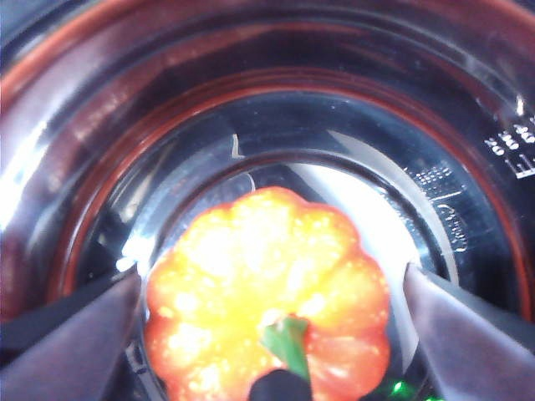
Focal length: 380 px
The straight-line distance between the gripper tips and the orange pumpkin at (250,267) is 3.1 centimetres.
